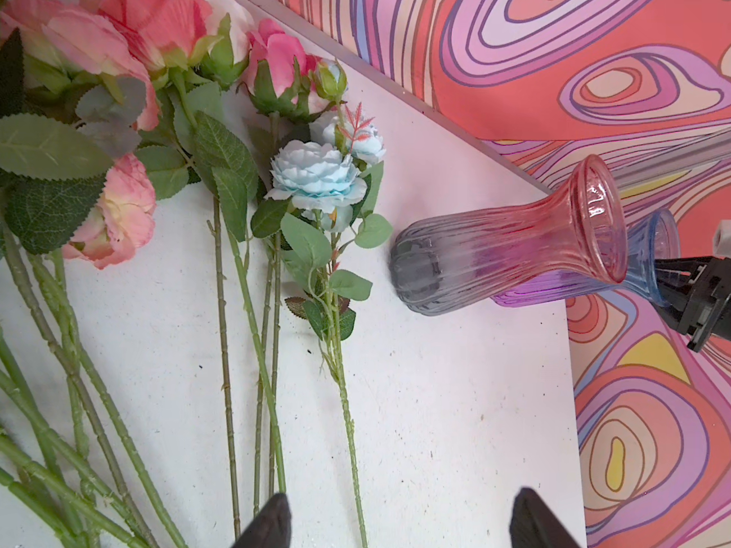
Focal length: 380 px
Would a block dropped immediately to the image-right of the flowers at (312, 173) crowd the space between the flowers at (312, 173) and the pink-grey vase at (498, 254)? yes
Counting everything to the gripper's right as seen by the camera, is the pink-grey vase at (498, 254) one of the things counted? yes
